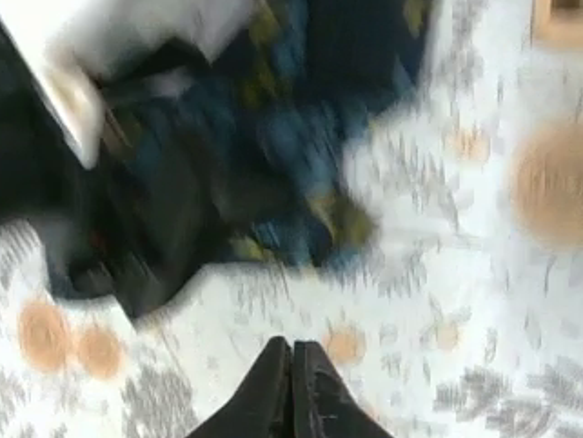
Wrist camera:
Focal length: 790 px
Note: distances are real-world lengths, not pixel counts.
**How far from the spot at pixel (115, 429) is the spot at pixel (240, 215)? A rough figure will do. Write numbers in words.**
seventeen centimetres

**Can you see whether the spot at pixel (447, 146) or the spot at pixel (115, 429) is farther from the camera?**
the spot at pixel (115, 429)

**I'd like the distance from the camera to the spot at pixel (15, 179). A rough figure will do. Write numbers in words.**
twenty-four centimetres

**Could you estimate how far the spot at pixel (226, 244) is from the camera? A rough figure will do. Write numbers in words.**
thirty-two centimetres

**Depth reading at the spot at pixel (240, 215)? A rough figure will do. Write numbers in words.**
thirty centimetres

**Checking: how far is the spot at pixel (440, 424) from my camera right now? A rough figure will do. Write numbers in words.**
thirty-two centimetres

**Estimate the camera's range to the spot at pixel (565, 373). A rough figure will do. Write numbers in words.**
thirty centimetres

